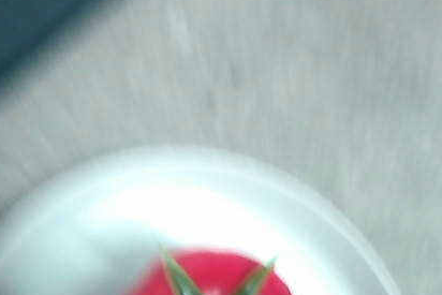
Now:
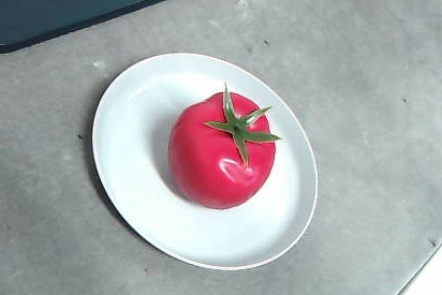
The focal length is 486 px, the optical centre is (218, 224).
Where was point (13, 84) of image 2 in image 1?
out of view
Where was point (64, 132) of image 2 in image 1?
out of view
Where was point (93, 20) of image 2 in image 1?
out of view
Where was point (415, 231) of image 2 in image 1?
out of view
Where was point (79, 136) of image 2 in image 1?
out of view
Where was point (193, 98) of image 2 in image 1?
[132, 239]
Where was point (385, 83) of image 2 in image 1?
out of view
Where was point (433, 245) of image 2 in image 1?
out of view
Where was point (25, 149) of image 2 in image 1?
out of view
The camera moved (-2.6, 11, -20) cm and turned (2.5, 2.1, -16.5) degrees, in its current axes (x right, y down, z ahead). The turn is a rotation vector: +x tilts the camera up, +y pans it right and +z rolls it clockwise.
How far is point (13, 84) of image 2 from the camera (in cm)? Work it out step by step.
Same point in image 1: out of view, so can't triangulate
Depth ~ 35.5 cm
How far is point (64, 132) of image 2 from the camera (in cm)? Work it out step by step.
Same point in image 1: out of view, so can't triangulate
Depth ~ 35.7 cm
